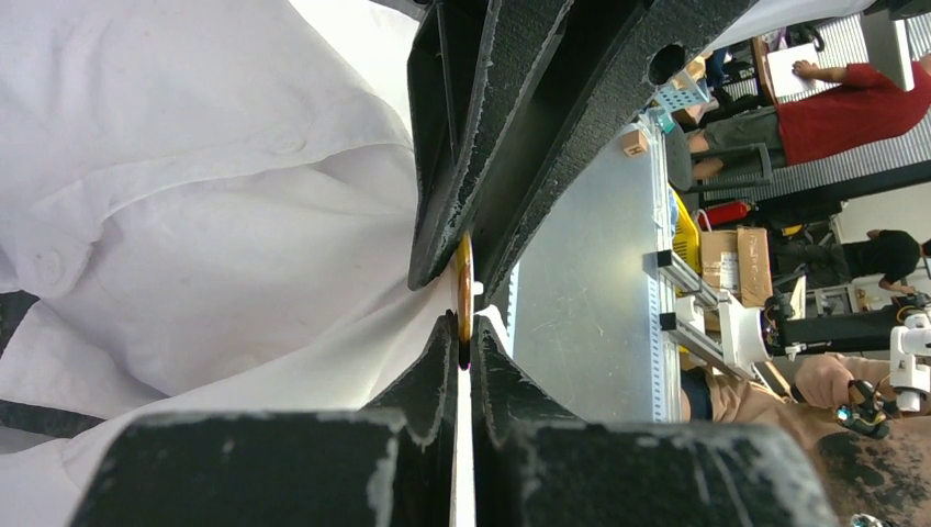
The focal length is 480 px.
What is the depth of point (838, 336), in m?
0.862
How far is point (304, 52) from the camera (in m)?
0.246
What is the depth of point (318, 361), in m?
0.177
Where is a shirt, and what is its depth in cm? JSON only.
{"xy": [887, 257], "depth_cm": 368.1}
